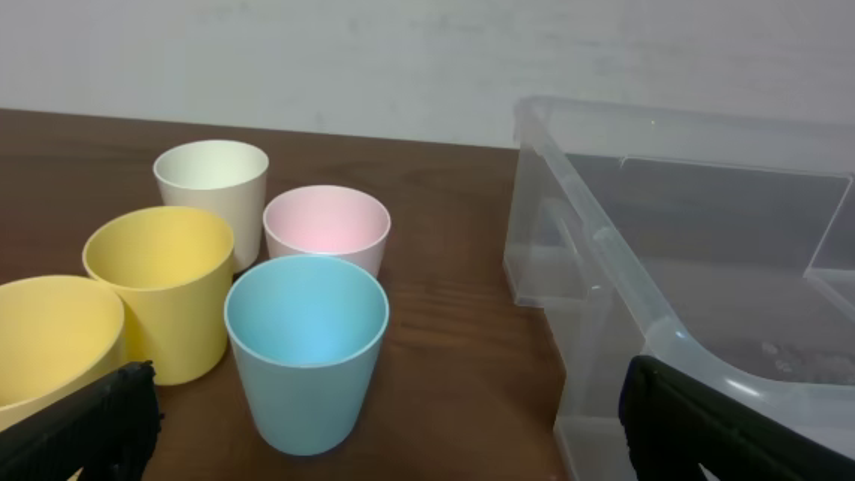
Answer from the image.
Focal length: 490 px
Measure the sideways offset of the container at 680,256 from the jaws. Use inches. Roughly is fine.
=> 10 in to the right.
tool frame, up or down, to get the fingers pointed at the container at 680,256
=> Down.
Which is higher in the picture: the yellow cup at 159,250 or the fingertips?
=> The yellow cup at 159,250.
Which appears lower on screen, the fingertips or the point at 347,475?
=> The point at 347,475.
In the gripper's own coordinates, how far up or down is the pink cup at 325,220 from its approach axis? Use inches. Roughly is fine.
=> 4 in down.
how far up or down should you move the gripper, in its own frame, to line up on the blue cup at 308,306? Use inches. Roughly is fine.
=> 4 in down.
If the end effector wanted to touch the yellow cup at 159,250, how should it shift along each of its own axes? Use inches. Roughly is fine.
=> 6 in to the left; 3 in down; 8 in forward.
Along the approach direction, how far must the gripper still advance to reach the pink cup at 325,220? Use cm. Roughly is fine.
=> About 26 cm.
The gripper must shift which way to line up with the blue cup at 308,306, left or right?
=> Left.
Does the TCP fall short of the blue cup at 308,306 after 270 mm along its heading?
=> No.
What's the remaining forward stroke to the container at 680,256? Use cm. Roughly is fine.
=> About 29 cm.
